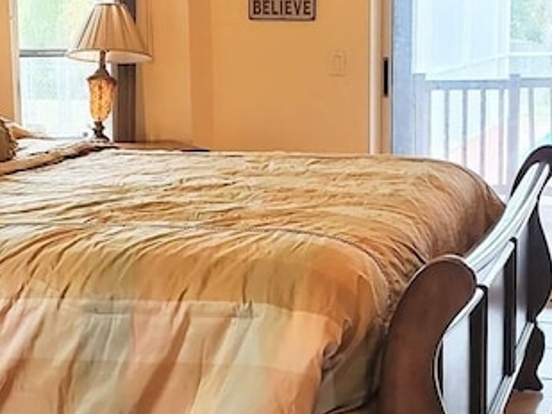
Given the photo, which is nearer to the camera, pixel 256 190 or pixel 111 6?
pixel 256 190

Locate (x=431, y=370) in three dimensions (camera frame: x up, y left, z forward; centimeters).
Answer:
(-31, -30, 219)

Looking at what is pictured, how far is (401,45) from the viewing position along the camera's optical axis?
551cm

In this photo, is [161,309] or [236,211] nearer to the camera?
[161,309]

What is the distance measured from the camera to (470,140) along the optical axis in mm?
5507

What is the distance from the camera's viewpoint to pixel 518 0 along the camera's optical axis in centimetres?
535

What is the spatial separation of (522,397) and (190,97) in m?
2.17

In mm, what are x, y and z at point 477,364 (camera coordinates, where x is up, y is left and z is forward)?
(-372, -475, 2710)

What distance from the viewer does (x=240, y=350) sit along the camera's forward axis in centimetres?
221

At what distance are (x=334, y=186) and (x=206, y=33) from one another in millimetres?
2424

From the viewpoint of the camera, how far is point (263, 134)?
558 centimetres

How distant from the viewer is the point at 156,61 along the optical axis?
5.39 metres

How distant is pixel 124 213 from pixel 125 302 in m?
0.59

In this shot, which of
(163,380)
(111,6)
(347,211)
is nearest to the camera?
(163,380)

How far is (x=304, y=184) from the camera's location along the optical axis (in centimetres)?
334

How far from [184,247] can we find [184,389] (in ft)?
1.03

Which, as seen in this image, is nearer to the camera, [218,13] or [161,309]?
[161,309]

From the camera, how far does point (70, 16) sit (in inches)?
212

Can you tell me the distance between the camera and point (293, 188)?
3259 millimetres

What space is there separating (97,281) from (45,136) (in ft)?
8.45

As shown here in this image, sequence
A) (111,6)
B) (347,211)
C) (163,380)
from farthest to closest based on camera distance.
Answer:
(111,6), (347,211), (163,380)

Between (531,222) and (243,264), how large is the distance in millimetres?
1850

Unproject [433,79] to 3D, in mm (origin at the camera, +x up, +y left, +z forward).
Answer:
(607, -748, 5529)
